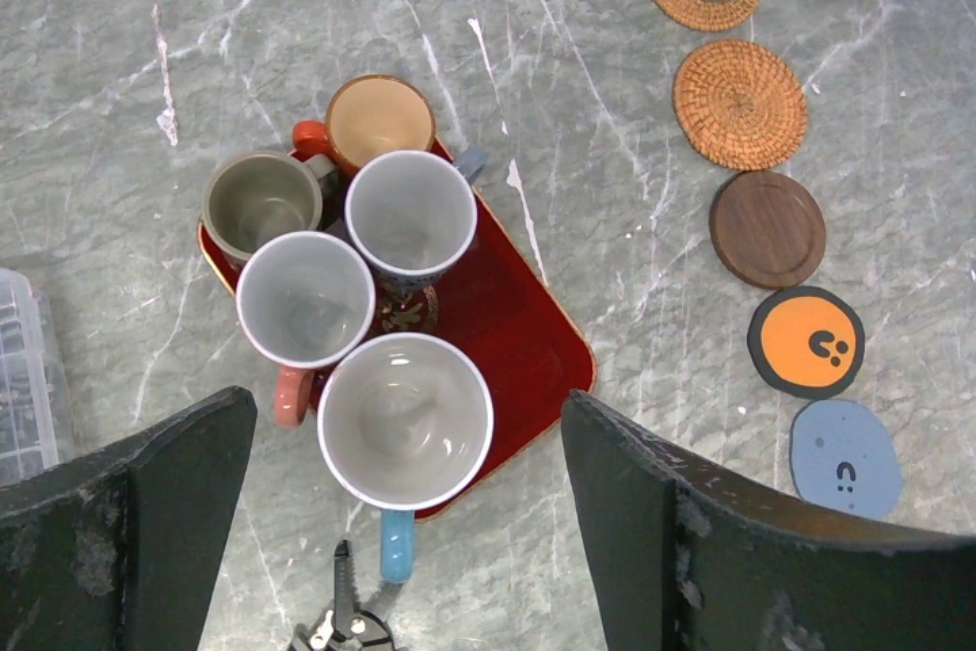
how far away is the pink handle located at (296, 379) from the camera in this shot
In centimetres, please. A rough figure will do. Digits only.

30

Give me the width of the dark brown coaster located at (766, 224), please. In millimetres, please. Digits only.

88

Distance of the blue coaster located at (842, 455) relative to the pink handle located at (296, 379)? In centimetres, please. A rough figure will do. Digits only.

38

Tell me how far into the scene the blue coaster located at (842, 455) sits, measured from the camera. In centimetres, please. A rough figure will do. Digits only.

41

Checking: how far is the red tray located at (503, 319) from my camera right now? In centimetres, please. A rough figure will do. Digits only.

39

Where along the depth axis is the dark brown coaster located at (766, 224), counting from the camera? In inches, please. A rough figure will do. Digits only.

17

